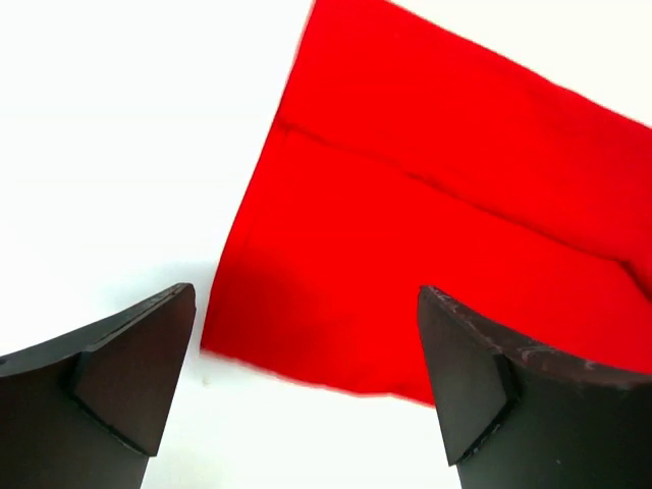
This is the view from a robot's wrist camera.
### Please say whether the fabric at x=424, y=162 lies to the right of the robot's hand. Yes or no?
Yes.

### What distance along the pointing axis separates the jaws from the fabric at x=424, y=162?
20.5 centimetres.

